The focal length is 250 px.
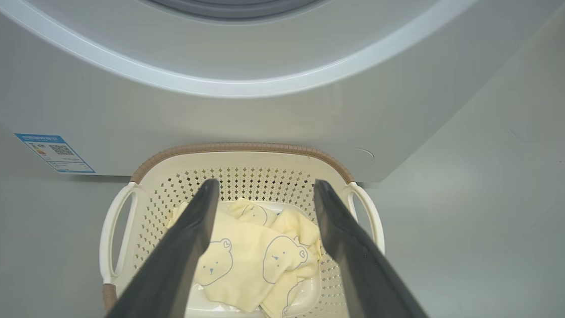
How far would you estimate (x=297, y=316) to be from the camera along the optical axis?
0.35 meters

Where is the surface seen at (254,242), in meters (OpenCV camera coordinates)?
(-0.044, 0.128, 0.380)

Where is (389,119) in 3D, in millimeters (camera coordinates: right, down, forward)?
(136, -51, 325)

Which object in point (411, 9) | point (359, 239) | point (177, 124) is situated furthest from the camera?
point (177, 124)

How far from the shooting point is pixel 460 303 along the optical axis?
42.3 centimetres

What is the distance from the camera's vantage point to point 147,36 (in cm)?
22.7

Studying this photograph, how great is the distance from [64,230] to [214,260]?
25.6cm

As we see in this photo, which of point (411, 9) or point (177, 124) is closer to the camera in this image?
point (411, 9)

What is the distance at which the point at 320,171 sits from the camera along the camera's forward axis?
1.212ft

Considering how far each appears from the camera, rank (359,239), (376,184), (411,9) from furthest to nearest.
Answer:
1. (376,184)
2. (411,9)
3. (359,239)

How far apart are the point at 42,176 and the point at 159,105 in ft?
1.07

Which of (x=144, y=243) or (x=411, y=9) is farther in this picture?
(x=144, y=243)

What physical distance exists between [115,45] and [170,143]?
0.476ft

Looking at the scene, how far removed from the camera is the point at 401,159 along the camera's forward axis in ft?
1.35

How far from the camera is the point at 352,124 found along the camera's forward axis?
0.33 metres

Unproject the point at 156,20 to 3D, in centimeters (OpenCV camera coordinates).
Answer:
(-11.9, -13.0, 21.6)

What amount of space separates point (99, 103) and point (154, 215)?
6.68 inches

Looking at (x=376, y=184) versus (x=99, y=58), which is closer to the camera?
(x=99, y=58)

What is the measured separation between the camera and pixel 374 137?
0.36m

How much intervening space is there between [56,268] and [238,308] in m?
0.28

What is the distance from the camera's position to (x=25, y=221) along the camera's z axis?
1.189 ft

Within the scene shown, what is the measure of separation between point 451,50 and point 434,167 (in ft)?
1.33

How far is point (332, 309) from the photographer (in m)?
0.31
